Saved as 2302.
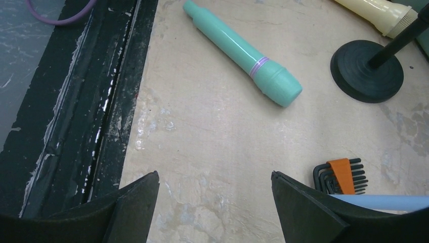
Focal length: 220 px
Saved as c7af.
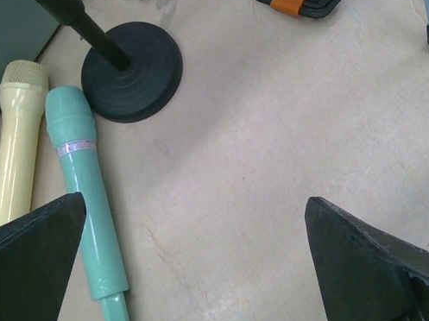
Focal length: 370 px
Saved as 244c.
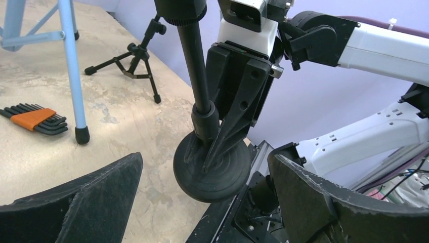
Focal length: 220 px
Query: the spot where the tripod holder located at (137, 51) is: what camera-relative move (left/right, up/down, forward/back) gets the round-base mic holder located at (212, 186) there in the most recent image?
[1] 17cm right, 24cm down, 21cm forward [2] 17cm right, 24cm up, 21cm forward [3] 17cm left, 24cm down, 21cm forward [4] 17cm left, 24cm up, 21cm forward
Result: [4]
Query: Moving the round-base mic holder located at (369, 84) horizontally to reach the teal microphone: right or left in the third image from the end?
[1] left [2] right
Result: [1]
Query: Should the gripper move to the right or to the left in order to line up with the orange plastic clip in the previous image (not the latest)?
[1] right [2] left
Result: [1]
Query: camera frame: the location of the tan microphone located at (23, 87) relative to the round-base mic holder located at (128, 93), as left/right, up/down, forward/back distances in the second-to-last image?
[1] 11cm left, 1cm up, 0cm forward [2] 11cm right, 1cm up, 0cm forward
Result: [1]
